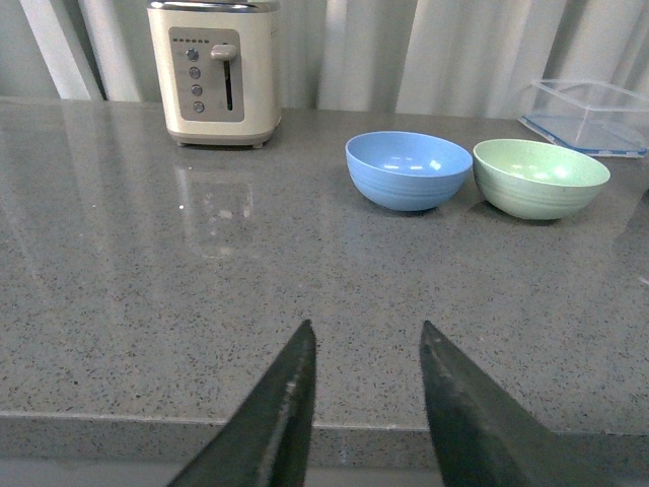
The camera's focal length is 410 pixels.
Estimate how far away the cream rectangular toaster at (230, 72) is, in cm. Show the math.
Actual size ≈ 15.3 cm
Opposite edges: (158, 74), (278, 72)
Apparent size = √((278 - 158)² + (74 - 72)²) = 120 px
Distance = focal length · actual size / apparent size = 410 · 15.3 / 120 = 52.3 cm
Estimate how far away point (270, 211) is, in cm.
42.4
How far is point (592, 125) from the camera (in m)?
0.617
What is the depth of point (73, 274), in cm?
32.2
